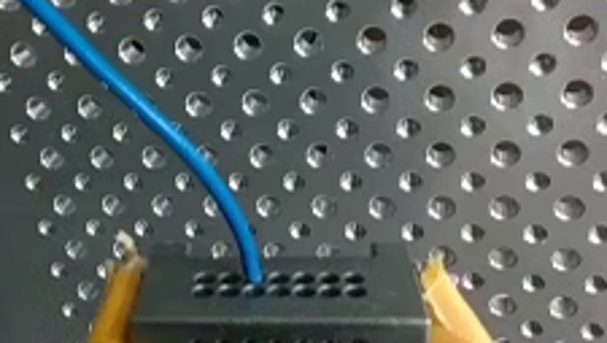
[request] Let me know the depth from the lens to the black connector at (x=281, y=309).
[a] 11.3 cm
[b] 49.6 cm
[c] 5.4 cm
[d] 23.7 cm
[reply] a
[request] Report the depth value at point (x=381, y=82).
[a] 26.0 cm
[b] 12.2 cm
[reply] a
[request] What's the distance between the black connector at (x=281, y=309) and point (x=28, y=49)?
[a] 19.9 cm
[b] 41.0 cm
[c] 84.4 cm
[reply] a
